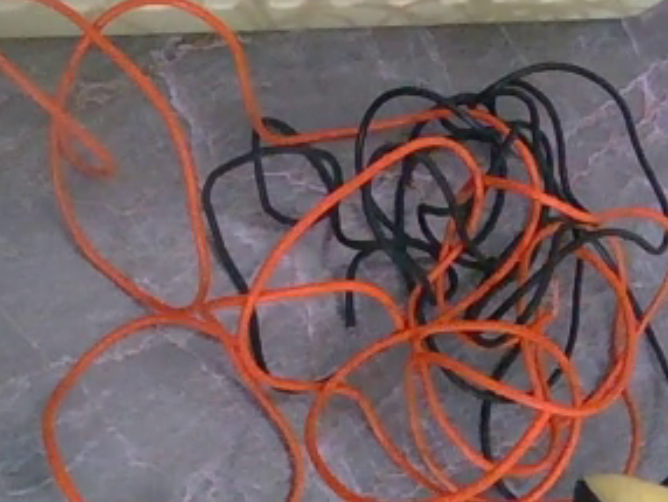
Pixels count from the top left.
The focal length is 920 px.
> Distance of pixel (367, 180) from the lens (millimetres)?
209 millimetres.
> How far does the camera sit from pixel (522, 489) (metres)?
0.217 metres.
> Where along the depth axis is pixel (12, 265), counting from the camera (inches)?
7.4 inches.
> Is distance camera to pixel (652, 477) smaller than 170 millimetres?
No.
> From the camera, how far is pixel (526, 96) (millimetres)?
238 millimetres.
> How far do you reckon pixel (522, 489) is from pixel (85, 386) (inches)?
4.0 inches.
